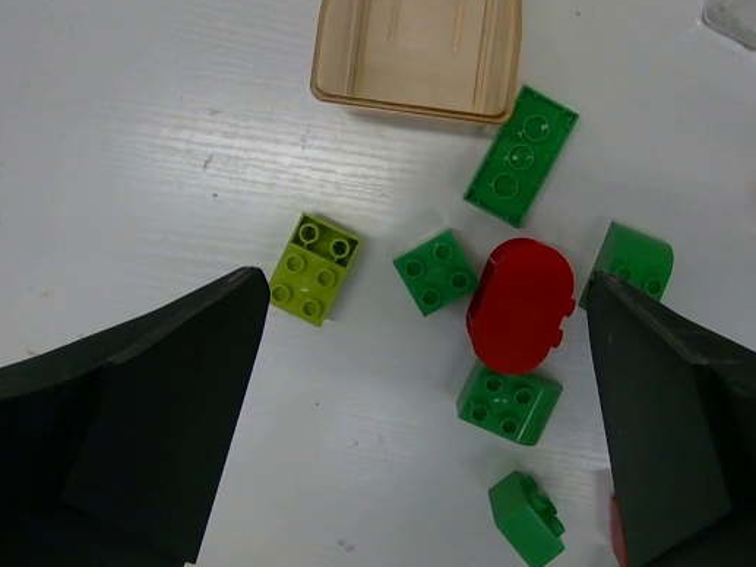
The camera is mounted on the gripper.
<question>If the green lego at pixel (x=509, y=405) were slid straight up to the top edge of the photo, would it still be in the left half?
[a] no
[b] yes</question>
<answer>[a] no</answer>
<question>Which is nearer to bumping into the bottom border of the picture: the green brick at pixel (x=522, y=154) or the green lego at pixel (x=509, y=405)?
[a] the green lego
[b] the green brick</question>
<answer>[a] the green lego</answer>
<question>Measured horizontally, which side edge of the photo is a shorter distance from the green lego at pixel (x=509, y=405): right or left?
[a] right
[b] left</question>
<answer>[a] right</answer>
